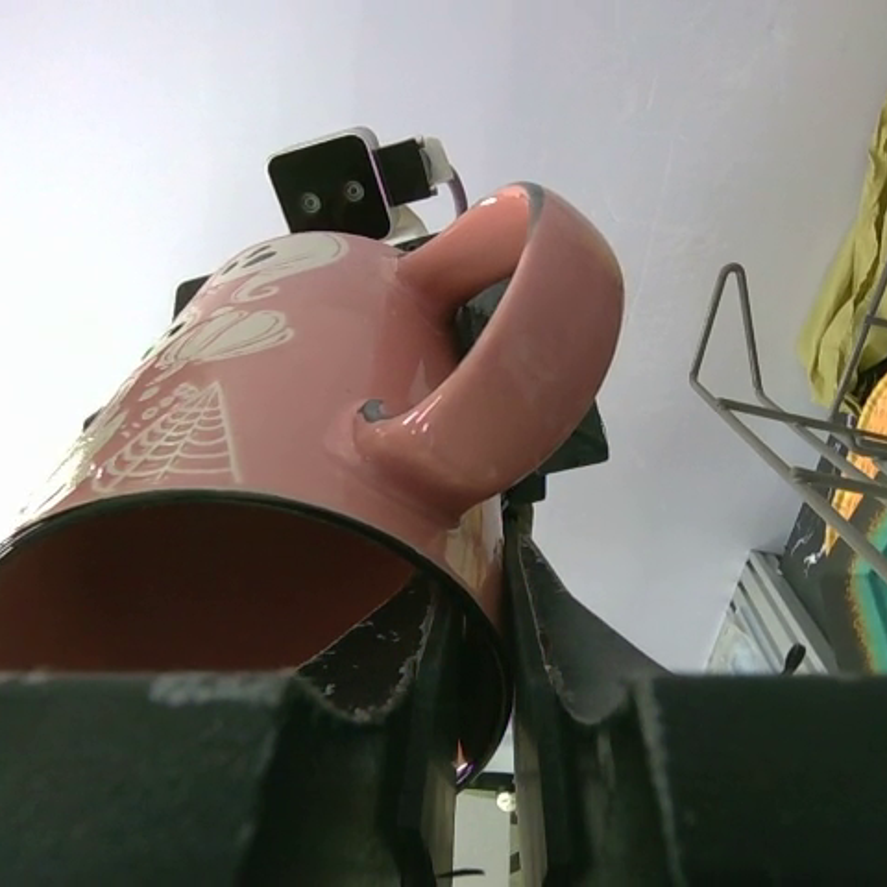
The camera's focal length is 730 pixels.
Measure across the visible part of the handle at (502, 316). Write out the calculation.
Actual span ≈ 5.0 cm
Edges: (416, 488), (562, 198)
Apparent span = √((562 − 416)² + (488 − 198)²) = 325 px
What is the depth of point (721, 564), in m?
0.86
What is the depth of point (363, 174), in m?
0.28
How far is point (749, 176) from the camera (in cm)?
70.2
